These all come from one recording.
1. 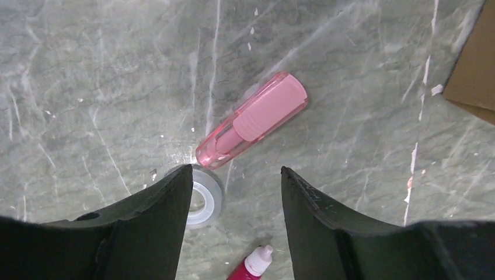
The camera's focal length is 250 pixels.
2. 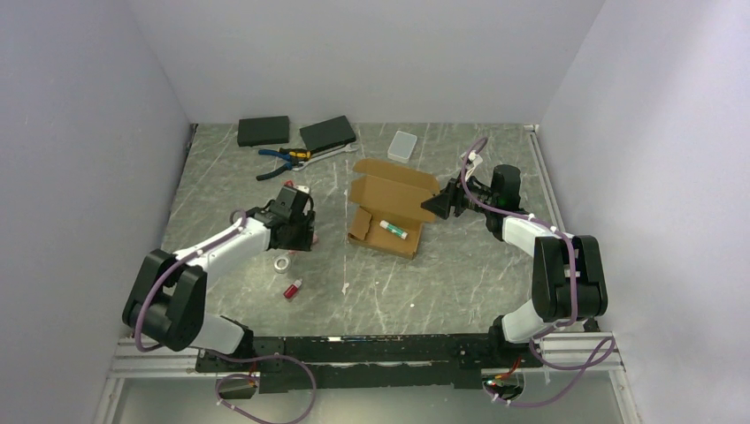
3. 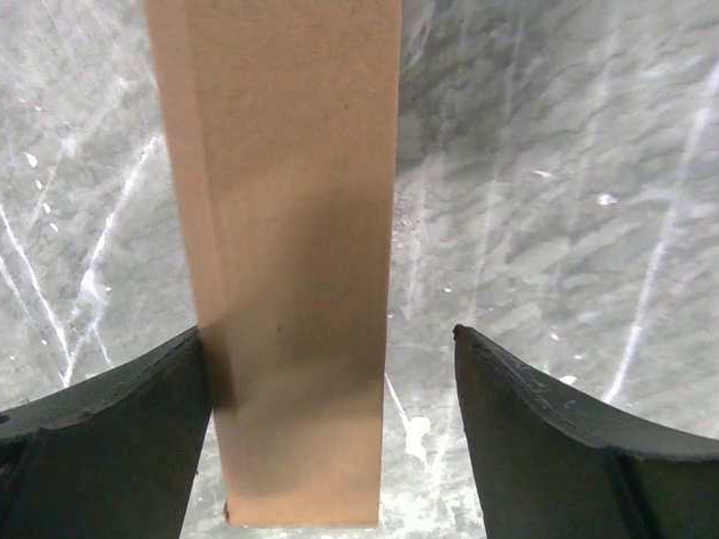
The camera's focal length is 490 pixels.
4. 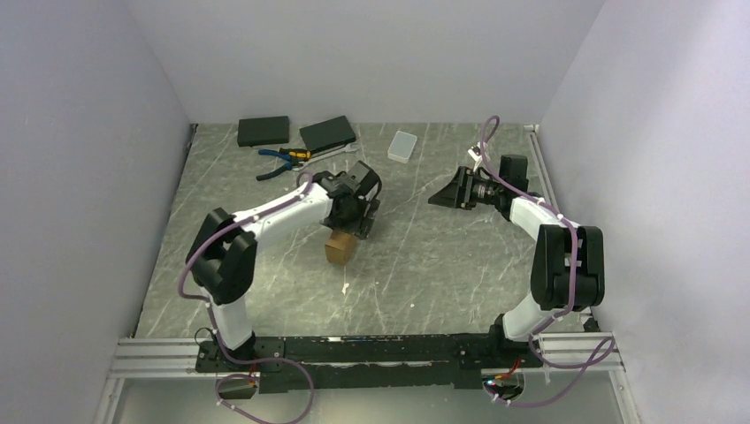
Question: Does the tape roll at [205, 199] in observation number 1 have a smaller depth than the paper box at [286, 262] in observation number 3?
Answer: no

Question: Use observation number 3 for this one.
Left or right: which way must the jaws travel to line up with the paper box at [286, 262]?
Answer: left

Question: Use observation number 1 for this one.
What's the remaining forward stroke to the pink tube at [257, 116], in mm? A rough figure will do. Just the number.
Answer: 32

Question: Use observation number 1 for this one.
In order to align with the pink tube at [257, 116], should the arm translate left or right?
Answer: right

